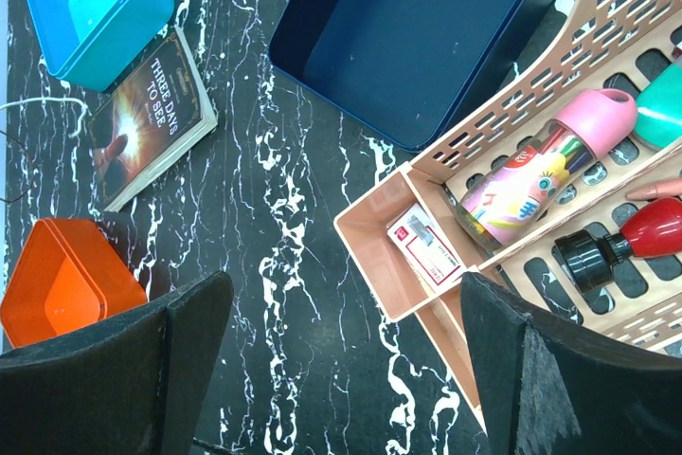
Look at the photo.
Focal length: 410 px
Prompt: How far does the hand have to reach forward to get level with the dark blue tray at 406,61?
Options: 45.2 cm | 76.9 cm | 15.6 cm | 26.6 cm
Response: 26.6 cm

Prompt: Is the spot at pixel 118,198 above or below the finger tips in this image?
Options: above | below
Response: above

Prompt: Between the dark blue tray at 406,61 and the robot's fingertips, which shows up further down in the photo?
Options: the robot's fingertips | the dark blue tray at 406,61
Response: the robot's fingertips

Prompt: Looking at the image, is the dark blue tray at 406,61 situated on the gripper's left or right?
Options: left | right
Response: right

